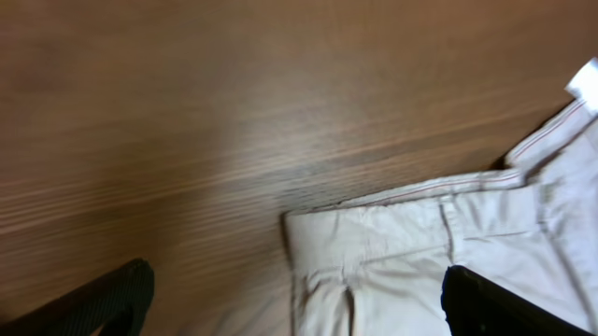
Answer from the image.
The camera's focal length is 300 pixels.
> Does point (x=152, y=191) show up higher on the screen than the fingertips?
yep
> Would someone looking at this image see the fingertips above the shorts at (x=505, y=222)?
nope
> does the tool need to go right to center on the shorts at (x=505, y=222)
yep
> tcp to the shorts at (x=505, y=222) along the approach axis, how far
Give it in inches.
approximately 5.9 inches
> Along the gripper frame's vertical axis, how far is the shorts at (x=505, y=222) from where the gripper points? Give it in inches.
down 3.5 inches
